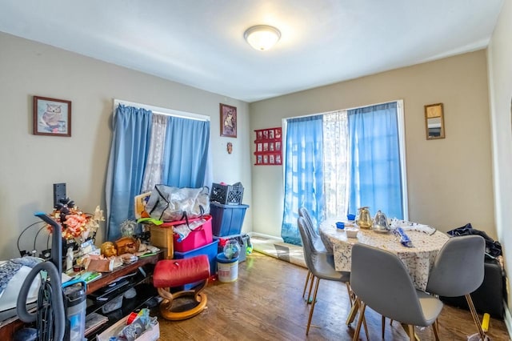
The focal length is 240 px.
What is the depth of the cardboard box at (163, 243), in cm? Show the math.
Opposite edges: (164, 225), (164, 259)
Actual span ≈ 33.7 cm
Apparent span = 259 - 225 = 34 px
Distance from the camera = focal length * actual span / apparent span = 240 * 33.7 / 34 = 237.9 cm
